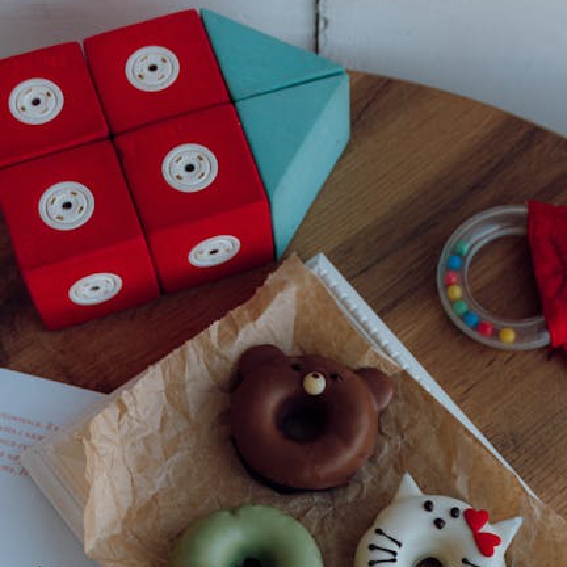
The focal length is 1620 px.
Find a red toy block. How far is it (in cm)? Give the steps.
Pixel: (198, 197)
Opposite edges: (173, 120), (222, 274)
Size in the image = sqrt((222 - 173)^2 + (274 - 120)^2) = 162 px
Actual size: about 8.0 cm
Distance = focal length * actual size / size in the image = 1620 * 8.0 / 162 = 80.0 cm
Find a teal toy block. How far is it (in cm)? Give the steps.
Pixel: (297, 145)
Opposite edges: (276, 256), (310, 82)
Size in the image = sqrt((310 - 276)^2 + (256 - 82)^2) = 177 px
Actual size: about 8.9 cm
Distance = focal length * actual size / size in the image = 1620 * 8.9 / 177 = 81.5 cm
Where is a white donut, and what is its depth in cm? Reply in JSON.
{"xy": [437, 554], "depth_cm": 76.4}
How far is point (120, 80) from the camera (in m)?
0.810
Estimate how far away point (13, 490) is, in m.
0.808
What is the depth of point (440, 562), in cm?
78.0
